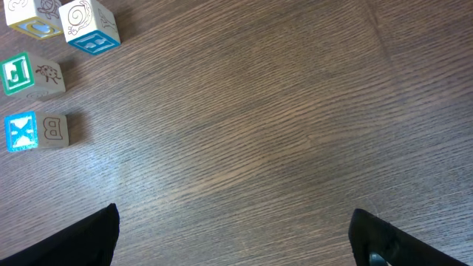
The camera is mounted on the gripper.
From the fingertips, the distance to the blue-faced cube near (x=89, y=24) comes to 190 mm.
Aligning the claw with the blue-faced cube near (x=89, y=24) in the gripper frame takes 115 mm to the left and 70 mm up.
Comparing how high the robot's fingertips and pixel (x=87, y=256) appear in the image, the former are higher.
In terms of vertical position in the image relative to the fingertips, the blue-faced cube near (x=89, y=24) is further up.
